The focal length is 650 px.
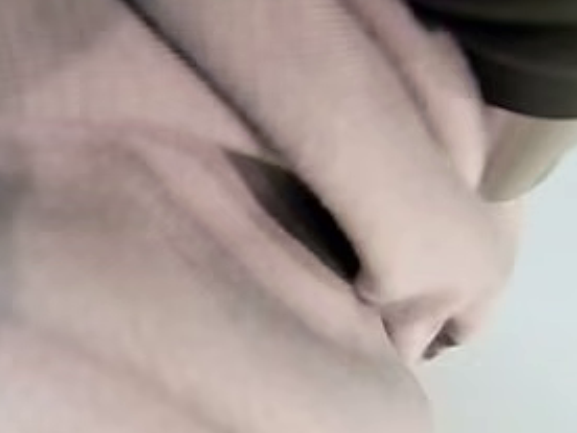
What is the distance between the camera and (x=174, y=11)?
0.063m

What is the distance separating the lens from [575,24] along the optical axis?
0.252ft

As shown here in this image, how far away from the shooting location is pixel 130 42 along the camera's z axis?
63mm

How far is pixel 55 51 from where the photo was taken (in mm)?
59

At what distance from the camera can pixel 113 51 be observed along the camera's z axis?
0.203 feet

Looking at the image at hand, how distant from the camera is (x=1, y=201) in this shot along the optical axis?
0.197 feet

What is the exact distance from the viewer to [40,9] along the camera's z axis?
0.057 m
